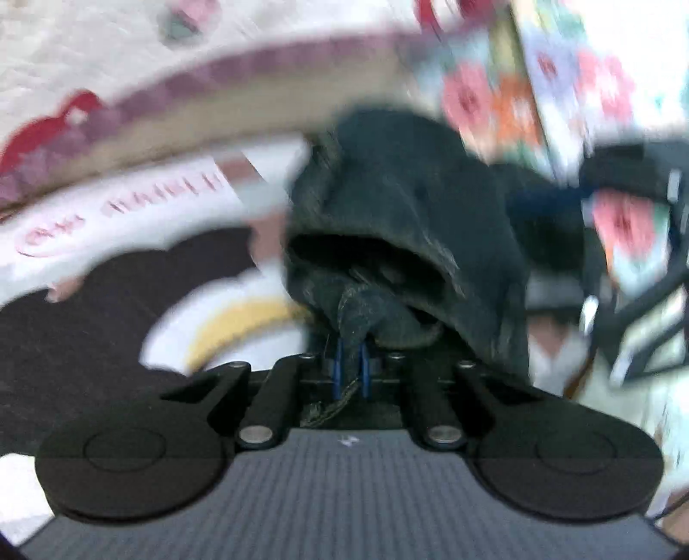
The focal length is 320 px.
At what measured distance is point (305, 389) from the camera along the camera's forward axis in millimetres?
94

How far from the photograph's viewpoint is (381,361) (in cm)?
10.9

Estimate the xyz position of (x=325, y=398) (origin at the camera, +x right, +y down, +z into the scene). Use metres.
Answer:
(-0.007, 0.040, 0.096)

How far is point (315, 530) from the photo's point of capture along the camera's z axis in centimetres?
3.7

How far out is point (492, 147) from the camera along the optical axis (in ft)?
1.737

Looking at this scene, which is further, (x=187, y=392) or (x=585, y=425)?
(x=187, y=392)

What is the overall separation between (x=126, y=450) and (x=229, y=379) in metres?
0.041

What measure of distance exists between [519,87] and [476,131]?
127 mm

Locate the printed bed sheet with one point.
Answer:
[129, 206]

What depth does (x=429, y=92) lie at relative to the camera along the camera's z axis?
0.540 m

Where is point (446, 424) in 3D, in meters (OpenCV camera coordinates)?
(0.021, 0.034, 0.063)

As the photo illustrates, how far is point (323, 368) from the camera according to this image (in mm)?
103

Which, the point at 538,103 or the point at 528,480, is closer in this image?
the point at 528,480

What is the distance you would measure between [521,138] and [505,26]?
0.238 meters

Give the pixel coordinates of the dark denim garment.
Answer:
(400, 224)

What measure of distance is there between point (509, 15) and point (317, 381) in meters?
0.711

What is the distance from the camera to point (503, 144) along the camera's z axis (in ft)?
1.695

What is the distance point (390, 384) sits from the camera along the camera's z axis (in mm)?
95

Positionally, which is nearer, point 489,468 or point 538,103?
point 489,468
